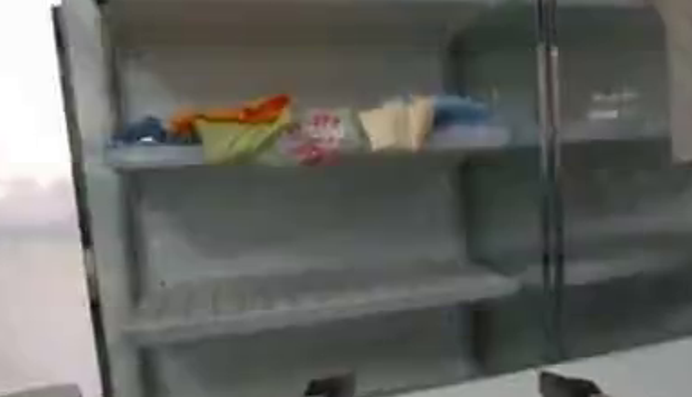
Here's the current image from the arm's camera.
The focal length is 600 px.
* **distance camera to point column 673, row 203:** 1.88 metres
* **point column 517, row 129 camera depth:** 1.40 metres
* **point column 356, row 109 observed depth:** 1.70 metres
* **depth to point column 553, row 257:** 1.31 metres
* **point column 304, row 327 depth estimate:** 1.64 metres
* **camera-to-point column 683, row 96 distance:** 1.48 metres
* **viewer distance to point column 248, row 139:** 1.25 metres
